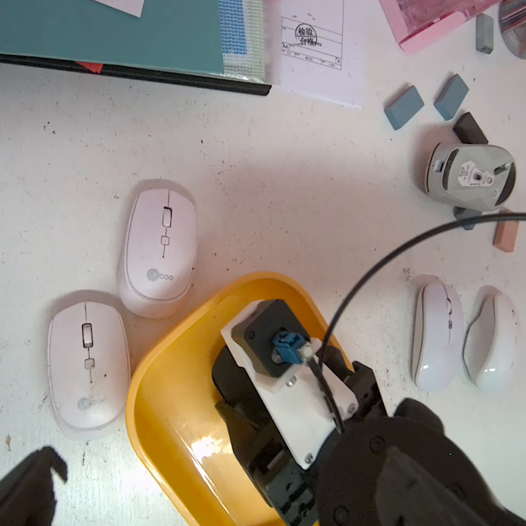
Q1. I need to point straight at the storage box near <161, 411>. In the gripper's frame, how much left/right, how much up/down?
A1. 4.6 centimetres to the left / 15.1 centimetres down

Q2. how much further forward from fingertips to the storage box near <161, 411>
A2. 16.1 centimetres

